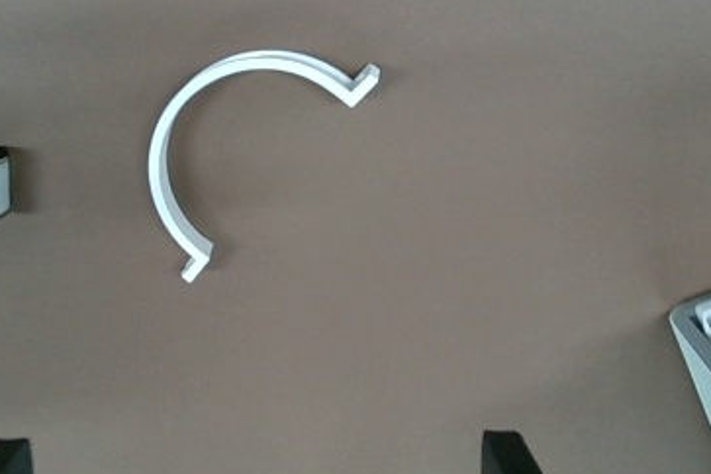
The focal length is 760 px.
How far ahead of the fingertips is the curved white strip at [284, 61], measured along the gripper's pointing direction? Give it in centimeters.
33.0
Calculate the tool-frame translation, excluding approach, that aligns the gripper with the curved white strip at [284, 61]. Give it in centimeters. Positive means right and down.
-0.6, -9.8
